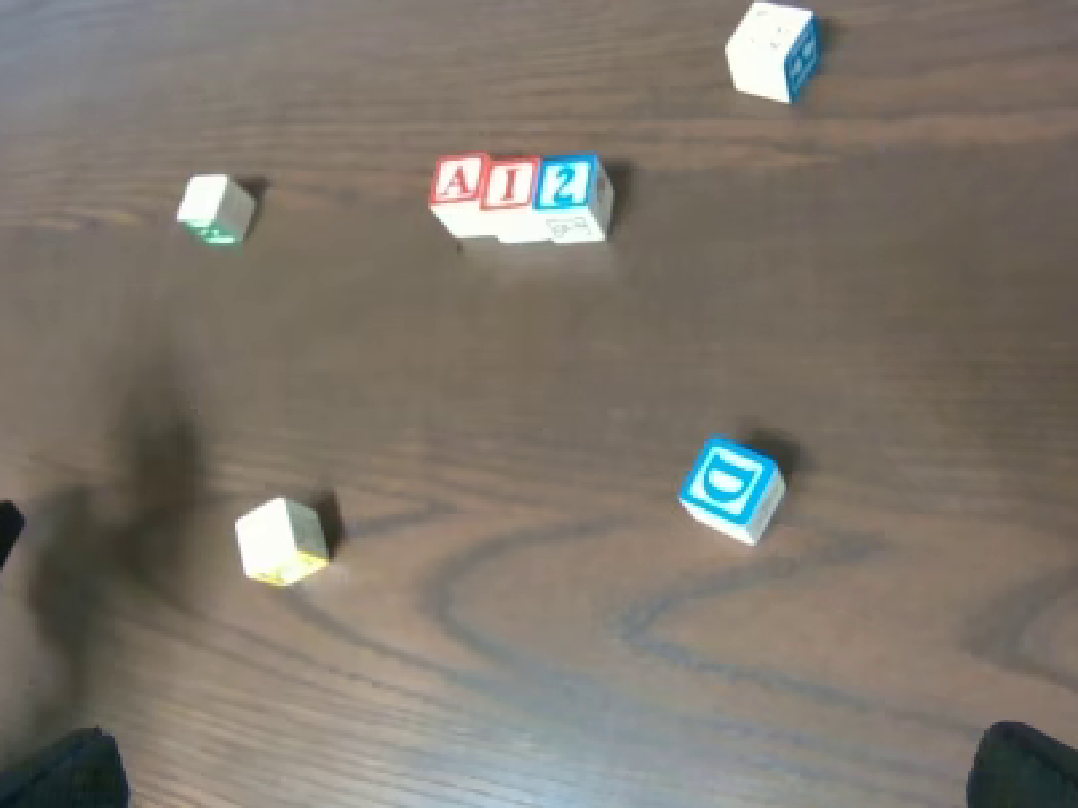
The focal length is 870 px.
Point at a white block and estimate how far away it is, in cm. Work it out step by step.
Pixel: (576, 191)
Opposite edges: (575, 156), (575, 242)
Size in pixels = 242 − 156 = 86 px
Actual size ≈ 4.0 cm
Distance from the camera = focal length × actual size ÷ size in pixels = 870 × 4.0 ÷ 86 = 40.5 cm
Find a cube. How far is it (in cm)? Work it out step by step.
Pixel: (279, 531)
Opposite edges: (242, 551), (323, 531)
Size in pixels = √((323 − 242)² + (551 − 531)²) = 83 px
Actual size ≈ 4.0 cm
Distance from the camera = focal length × actual size ÷ size in pixels = 870 × 4.0 ÷ 83 = 41.9 cm
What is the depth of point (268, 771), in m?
0.416
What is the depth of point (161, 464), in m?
0.506
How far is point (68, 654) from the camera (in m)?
0.490
